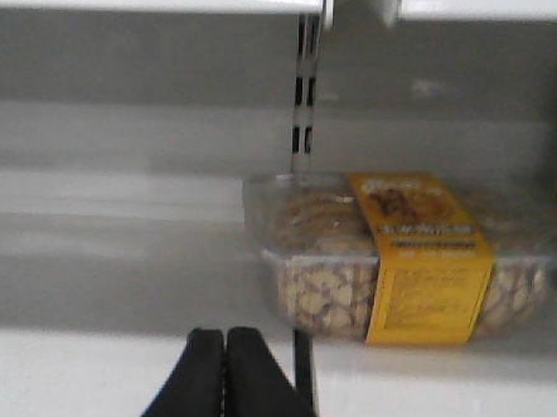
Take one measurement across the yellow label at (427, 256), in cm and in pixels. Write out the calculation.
Actual size ≈ 7.3 cm
Edge pixels: (379, 261), (491, 250)
Size in pixels = √((491 − 379)² + (261 − 250)²) = 113 px
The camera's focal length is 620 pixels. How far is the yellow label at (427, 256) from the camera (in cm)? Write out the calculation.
Distance from the camera = focal length × actual size / size in pixels = 620 × 7.3 / 113 = 40.1 cm
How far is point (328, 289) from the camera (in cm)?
43.6
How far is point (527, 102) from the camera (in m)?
0.57
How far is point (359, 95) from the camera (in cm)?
58.5
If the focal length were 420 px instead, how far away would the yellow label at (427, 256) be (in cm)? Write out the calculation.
Distance from the camera = focal length × actual size / size in pixels = 420 × 7.3 / 113 = 27.1 cm
